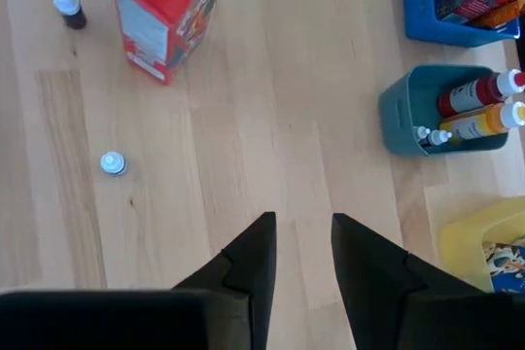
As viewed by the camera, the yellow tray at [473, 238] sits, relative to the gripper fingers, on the right.
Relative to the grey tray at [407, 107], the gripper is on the left.
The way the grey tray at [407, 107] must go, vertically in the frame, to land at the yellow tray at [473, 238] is down.
